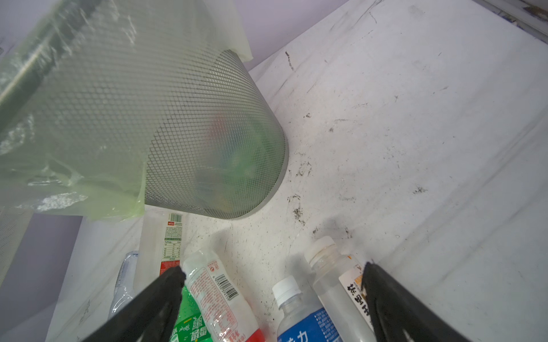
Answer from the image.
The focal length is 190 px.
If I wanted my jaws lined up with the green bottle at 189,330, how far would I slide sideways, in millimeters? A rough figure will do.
108 mm left
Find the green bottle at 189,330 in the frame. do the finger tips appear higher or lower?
higher
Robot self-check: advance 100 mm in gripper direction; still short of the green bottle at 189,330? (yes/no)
no
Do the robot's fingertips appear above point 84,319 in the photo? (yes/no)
yes
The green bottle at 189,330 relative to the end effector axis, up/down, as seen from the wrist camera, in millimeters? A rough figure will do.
204 mm down
